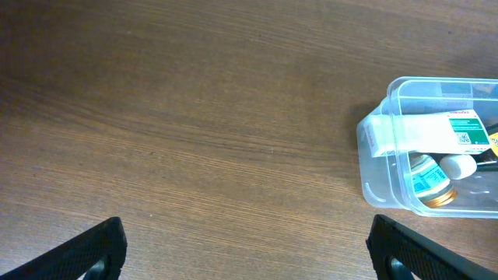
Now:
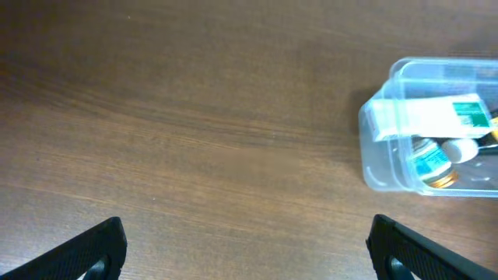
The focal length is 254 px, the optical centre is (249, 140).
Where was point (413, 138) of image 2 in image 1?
[411, 154]
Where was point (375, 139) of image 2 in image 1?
[373, 155]
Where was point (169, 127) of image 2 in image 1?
[167, 143]
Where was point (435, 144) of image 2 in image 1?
[434, 161]
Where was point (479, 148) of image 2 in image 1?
[478, 164]
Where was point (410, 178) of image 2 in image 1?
[408, 196]
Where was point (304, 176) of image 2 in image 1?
[302, 191]
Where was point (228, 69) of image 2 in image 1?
[226, 84]
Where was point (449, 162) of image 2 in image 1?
[448, 180]
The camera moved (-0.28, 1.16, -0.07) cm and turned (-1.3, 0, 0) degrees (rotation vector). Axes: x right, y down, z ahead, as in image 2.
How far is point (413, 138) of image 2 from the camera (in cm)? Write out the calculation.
Same point in image 1: (411, 154)
Lens distortion: small
Corrected for the turn = (411, 154) rotated by (1.3, 0, 0) degrees = (411, 148)
Disparity in y = 148 − 138 = 10 px
Pixels from centre = 148 − 140 = 8 px
Depth = (focal length × move down − pixels from centre × move ahead) / disparity = (254 × 1.16 − 8 × (-0.07)) / 10 = (294.64 − (-0.56)) / 10 = 295.2 / 10 = 29.5 cm
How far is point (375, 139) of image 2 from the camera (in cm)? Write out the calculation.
Same point in image 1: (373, 155)
Lens distortion: small
Corrected for the turn = (373, 155) rotated by (1.3, 0, 0) degrees = (373, 149)
Disparity in y = 149 − 139 = 10 px
Pixels from centre = 149 − 140 = 9 px
Depth = (focal length × move down − pixels from centre × move ahead) / disparity = (254 × 1.16 − 9 × (-0.07)) / 10 = (294.64 − (-0.63)) / 10 = 295.27 / 10 = 29.5 cm
